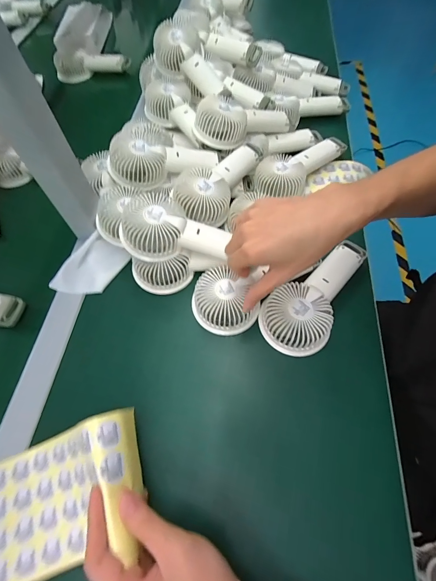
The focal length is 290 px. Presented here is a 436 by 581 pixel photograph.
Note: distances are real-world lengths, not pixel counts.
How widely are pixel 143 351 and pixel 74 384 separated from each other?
3.77 inches

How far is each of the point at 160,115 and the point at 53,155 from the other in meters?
0.261

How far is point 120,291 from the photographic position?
1.433 feet

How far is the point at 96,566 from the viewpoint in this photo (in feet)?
0.705

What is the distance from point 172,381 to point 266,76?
1.906 ft

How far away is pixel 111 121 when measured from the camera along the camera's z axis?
28.30 inches

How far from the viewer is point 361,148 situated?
152.2 centimetres

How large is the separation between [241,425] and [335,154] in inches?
17.95

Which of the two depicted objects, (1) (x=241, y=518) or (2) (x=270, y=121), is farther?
(2) (x=270, y=121)

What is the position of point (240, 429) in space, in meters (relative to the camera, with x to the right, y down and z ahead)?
(0.029, 0.176, 0.376)

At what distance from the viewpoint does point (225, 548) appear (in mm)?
274

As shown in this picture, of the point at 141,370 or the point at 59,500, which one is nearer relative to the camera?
the point at 59,500

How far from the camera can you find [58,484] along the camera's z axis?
0.986 feet

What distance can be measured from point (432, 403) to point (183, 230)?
31.4 centimetres

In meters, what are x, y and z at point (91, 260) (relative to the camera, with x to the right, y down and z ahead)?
(-0.187, -0.045, 0.426)

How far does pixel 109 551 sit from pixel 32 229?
464 mm

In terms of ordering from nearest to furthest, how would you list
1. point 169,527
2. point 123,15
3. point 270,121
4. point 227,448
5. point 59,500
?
point 169,527
point 59,500
point 227,448
point 270,121
point 123,15

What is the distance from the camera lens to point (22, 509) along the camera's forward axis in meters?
0.298

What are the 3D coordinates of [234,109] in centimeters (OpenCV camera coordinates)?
(2.6, -29.0, 45.8)

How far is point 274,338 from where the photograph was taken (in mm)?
365

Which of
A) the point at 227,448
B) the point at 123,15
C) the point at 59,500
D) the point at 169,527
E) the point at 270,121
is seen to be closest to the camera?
the point at 169,527

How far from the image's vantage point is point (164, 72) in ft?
1.678

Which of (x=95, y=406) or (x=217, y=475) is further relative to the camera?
(x=95, y=406)
